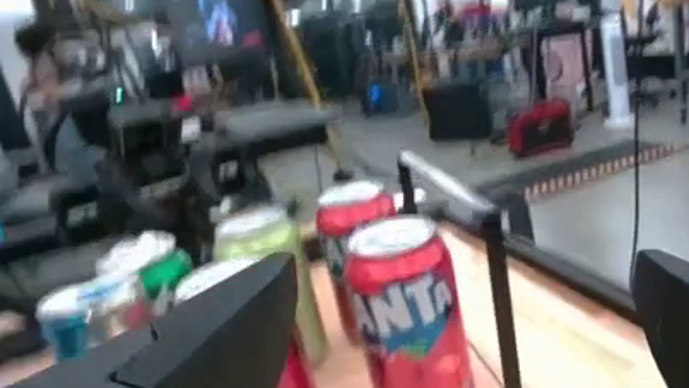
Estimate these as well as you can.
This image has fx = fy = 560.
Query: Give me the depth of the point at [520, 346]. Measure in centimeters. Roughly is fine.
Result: It's roughly 48 cm from the lens.
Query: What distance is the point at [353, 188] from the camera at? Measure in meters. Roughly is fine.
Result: About 0.46 m from the camera.
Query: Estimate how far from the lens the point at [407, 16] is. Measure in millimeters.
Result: Somewhere near 5090 mm.
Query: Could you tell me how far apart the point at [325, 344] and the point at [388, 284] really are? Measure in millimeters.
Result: Close to 167 mm.
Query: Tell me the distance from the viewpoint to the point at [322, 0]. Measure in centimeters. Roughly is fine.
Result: Around 517 cm.
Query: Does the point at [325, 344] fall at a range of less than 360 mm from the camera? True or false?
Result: false
